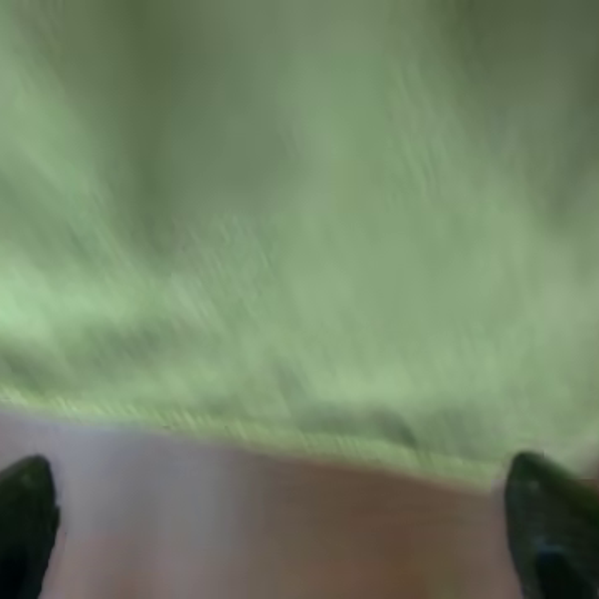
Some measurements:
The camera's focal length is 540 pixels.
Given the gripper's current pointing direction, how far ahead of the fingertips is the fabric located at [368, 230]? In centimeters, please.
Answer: 5.1 cm.
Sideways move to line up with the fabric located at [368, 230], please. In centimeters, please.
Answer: 2.2 cm to the right.
